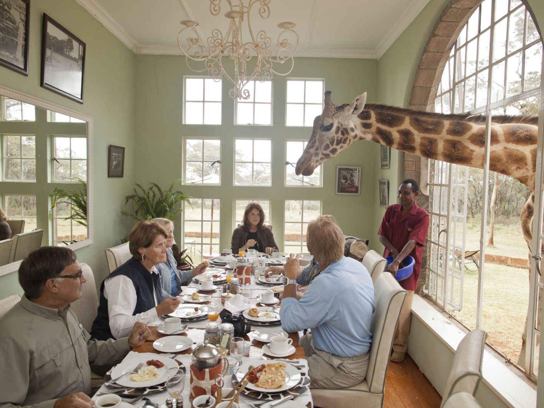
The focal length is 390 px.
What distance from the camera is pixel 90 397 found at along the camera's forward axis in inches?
74.0

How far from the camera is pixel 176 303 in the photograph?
217cm

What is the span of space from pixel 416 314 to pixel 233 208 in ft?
10.5

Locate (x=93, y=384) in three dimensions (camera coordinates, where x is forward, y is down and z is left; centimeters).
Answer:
(224, 101, 100)

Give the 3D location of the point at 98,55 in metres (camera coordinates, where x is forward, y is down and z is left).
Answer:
(4.76, -1.77, 2.06)

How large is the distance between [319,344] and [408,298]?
1.94 m

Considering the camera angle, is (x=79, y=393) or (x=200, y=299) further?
(x=200, y=299)

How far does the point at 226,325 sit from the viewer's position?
190 cm

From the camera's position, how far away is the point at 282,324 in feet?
6.76

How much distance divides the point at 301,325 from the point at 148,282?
3.34 feet

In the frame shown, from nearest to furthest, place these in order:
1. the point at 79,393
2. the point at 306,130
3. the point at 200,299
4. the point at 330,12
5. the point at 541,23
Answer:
the point at 79,393
the point at 541,23
the point at 200,299
the point at 330,12
the point at 306,130

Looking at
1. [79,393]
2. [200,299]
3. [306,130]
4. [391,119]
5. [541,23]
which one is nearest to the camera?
[79,393]

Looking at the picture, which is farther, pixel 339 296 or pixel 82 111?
pixel 82 111

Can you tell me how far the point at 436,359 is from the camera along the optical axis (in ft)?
10.4

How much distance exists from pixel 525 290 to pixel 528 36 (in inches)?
237

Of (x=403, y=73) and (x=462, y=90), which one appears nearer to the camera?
(x=462, y=90)

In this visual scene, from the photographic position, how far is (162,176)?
600 centimetres

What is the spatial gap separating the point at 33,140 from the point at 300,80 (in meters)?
3.78

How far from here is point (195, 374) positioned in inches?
56.5

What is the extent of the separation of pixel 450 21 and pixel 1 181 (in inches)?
154

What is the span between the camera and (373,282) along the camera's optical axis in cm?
305

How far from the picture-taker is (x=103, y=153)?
493 centimetres

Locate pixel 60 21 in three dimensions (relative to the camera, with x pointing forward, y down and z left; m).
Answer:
(3.89, -1.77, 2.05)
